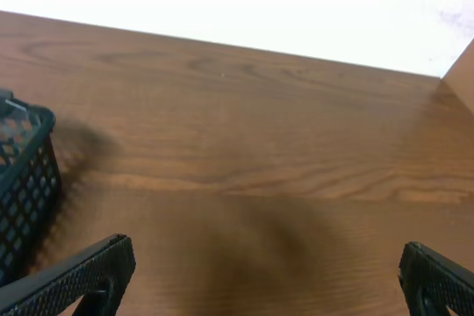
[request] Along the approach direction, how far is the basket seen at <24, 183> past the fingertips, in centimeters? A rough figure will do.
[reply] 11 centimeters
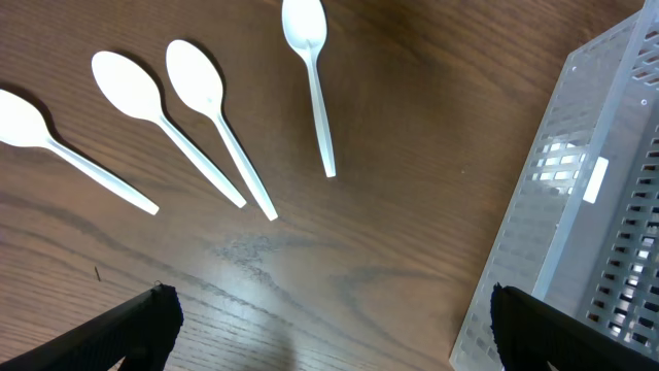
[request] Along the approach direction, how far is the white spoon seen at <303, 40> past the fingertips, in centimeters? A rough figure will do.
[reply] 25 centimeters
